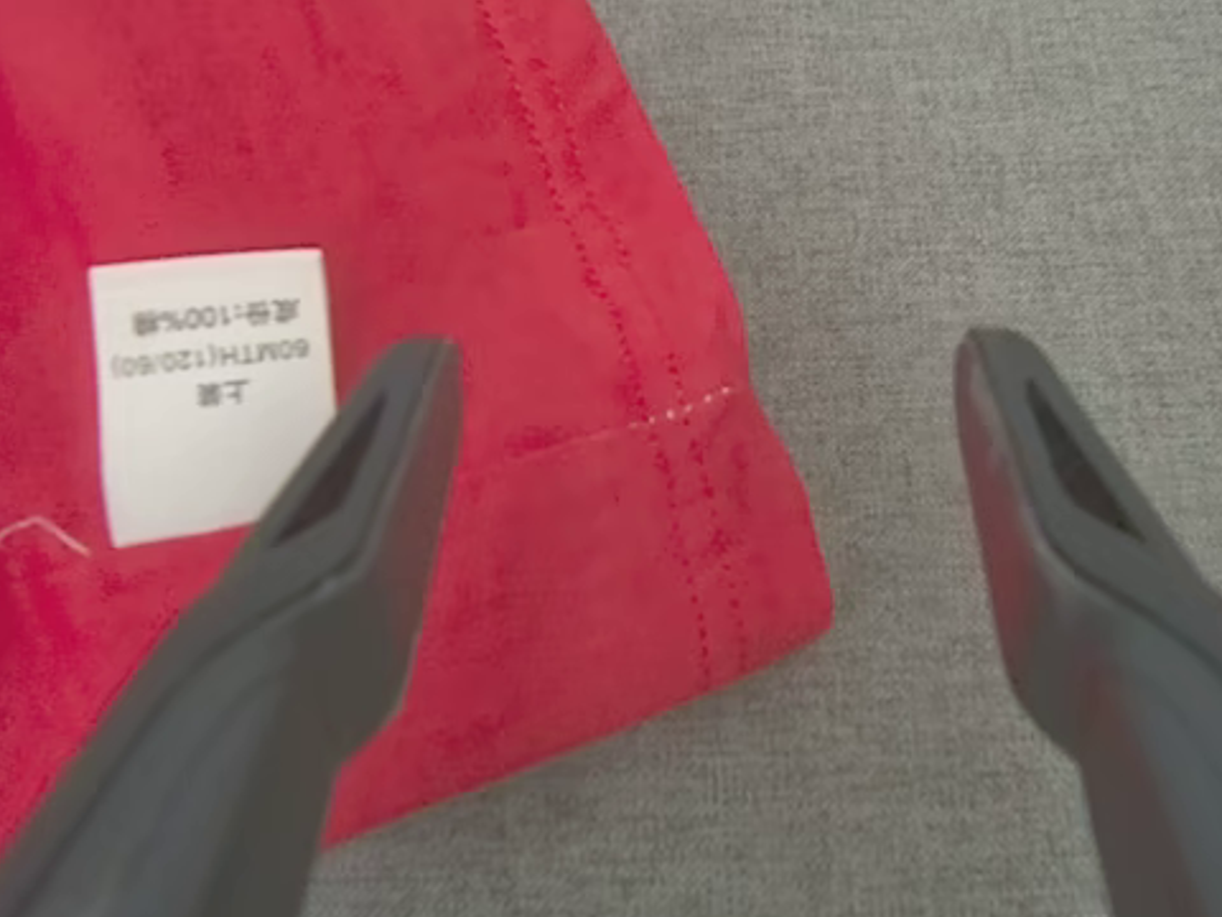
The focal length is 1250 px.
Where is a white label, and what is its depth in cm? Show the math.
Position in the image: (210, 322)
Opposite edges: (204, 255), (226, 527)
Apparent span = √((226 − 204)² + (527 − 255)²) = 273 px
Physical span ≈ 3.2 cm
Distance from the camera = focal length × physical span / apparent span = 1250 × 3.2 / 273 = 14.7 cm
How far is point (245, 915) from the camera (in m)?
0.069
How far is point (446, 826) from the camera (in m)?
0.163
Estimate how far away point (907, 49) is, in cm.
21.5
